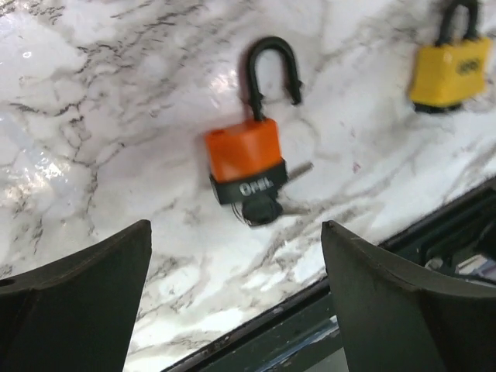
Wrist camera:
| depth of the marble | 14.7 cm. |
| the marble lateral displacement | Left: 6.0 cm. |
